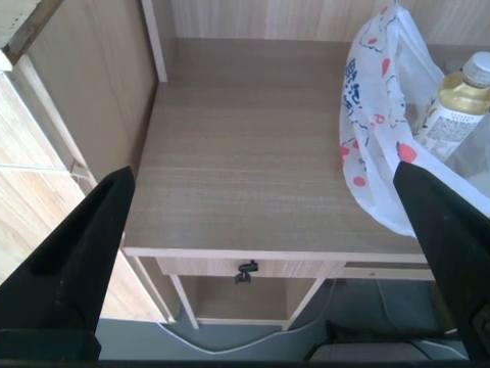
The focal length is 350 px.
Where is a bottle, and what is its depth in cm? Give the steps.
Position in the image: (461, 102)
Opposite edges: (441, 84), (482, 118)
Size in the image = sqrt((482 - 441)^2 + (118 - 84)^2) = 53 px
True size ≈ 6.4 cm
Depth = focal length * true size / size in the image = 350 * 6.4 / 53 = 42.3 cm
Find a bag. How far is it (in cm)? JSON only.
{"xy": [393, 76], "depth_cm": 43.1}
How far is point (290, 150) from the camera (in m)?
0.528
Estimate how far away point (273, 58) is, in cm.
65.6
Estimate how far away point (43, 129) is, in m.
0.319
